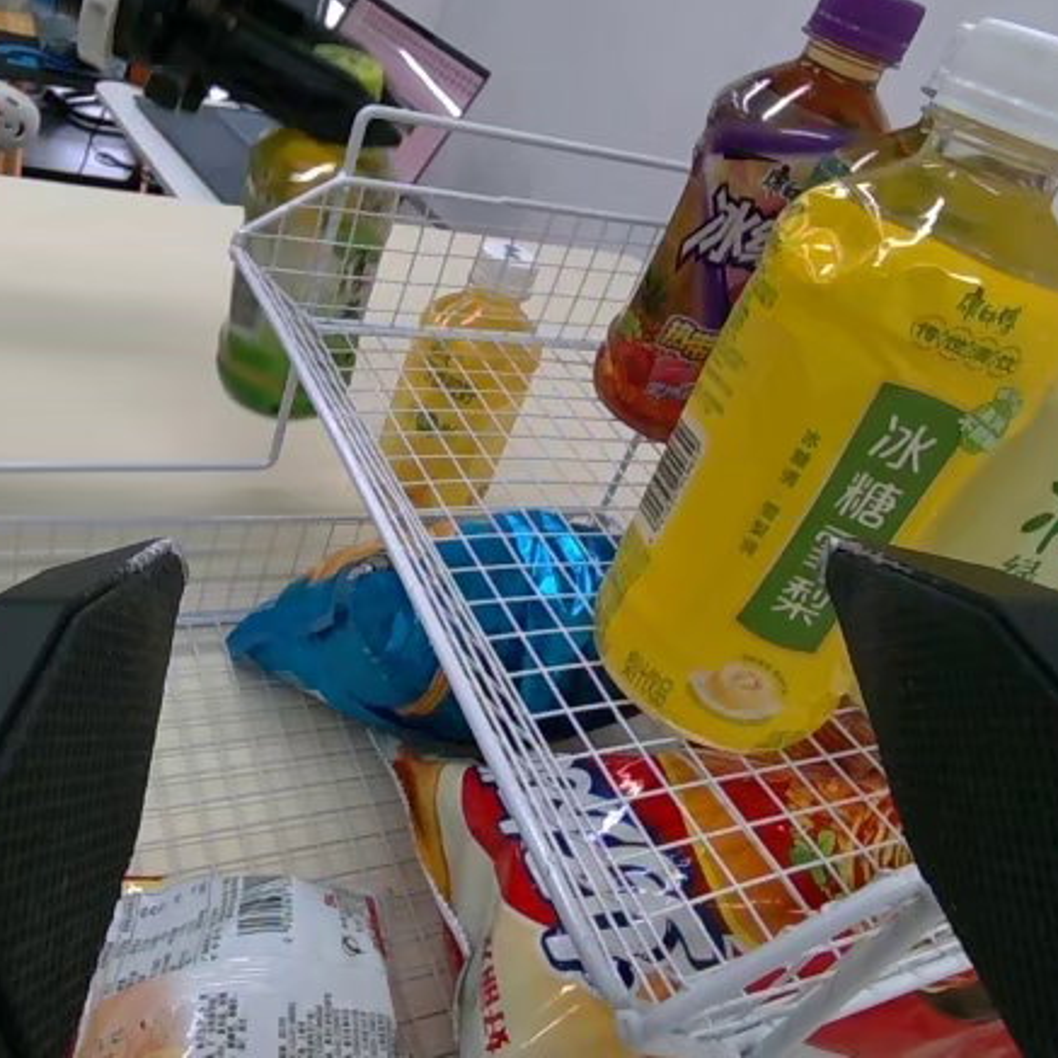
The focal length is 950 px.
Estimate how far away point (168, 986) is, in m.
0.279
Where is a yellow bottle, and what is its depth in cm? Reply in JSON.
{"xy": [909, 320], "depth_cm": 17.2}
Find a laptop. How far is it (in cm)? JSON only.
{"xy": [429, 83], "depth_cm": 117.7}
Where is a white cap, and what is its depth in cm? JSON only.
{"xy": [1027, 83], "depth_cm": 16.8}
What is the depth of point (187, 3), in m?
0.334
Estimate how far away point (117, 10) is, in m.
0.332
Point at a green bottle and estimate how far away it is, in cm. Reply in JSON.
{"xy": [328, 277], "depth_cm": 36.2}
